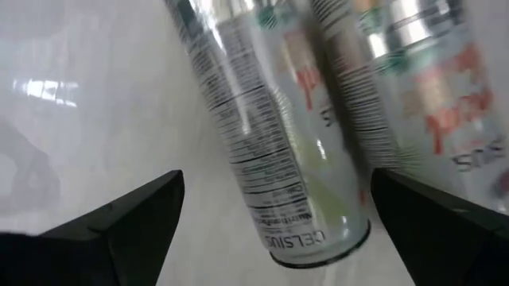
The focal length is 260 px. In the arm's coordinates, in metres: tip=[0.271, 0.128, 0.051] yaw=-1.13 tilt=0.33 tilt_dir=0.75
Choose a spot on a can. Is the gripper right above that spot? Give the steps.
Can: pixel (432, 135)
Spot straight below the gripper: (278, 187)
Offset right in the picture ≈ 0.057 m
Offset up in the picture ≈ 0.023 m
Picture right, in the arm's axes = (cos(yaw), sin(yaw)) = (cos(-1.13), sin(-1.13)) = (0.427, -0.904)
Picture up, in the arm's axes = (-sin(yaw), cos(yaw)) = (0.904, 0.427)
Move = offset right · picture right + offset up · picture up = 0.057 · (0.427, -0.904) + 0.023 · (0.904, 0.427) = (0.045, -0.042) m
New position = tip + move = (0.271, 0.128) + (0.045, -0.042) = (0.316, 0.086) m
Distance to move = √(0.045² + (-0.042)²) = 0.062 m
Lined up (within 0.02 m)? 0.062 ≥ 0.02, so no
